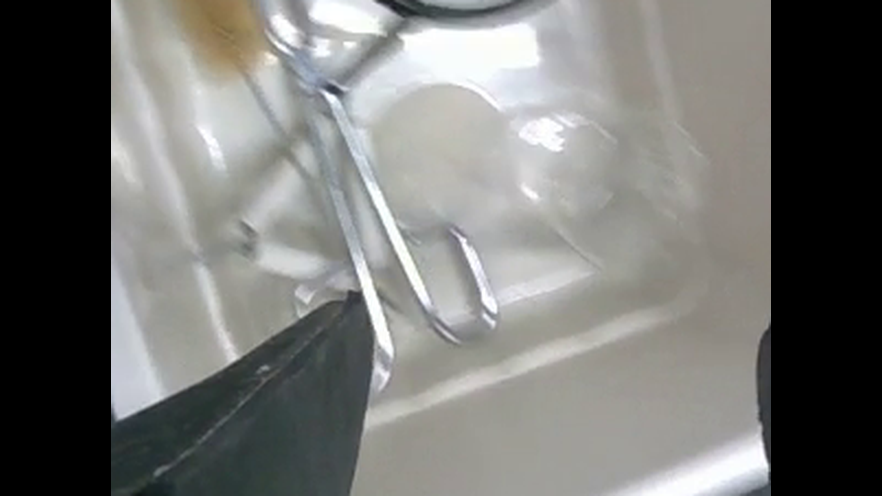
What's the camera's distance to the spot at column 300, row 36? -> The distance from the camera to the spot at column 300, row 36 is 35.8 cm.
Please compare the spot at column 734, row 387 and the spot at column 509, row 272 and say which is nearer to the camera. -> Between the spot at column 734, row 387 and the spot at column 509, row 272, the one closer to the camera is the spot at column 734, row 387.
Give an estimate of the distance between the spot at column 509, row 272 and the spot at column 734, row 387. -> The direct distance between the spot at column 509, row 272 and the spot at column 734, row 387 works out to 11.8 cm.
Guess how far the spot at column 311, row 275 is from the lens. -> The distance from the camera to the spot at column 311, row 275 is 36.5 cm.
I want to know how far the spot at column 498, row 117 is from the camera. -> The spot at column 498, row 117 is at a depth of 37.8 cm.
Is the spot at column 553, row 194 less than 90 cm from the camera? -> Yes
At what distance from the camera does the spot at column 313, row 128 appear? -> Looking through the camera, the spot at column 313, row 128 is about 36.2 cm away.
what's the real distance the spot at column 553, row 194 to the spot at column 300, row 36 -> Measured in 3D, the distance from the spot at column 553, row 194 to the spot at column 300, row 36 is 11.6 cm.
